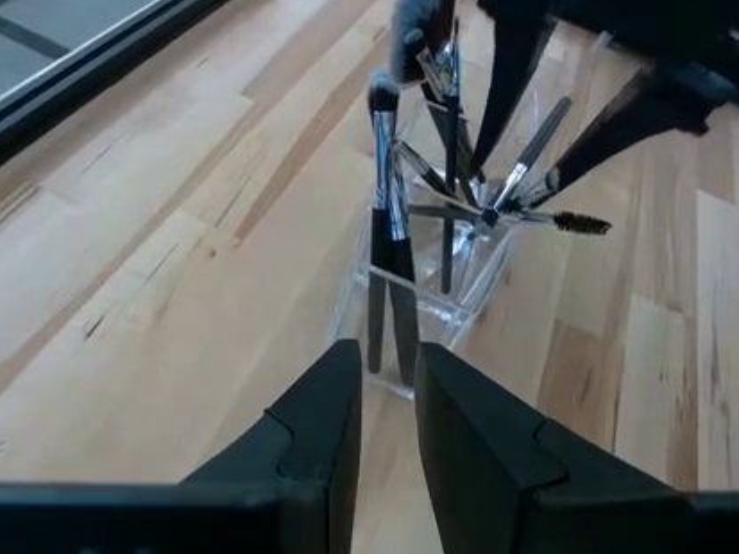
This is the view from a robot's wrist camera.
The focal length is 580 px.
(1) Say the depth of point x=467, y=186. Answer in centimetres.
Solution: About 27.9 cm
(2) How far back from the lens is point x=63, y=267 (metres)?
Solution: About 0.285 m
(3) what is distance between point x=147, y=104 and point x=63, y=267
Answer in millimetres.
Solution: About 143 mm
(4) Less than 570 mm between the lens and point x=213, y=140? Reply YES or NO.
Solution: YES
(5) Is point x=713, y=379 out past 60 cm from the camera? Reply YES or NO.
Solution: NO
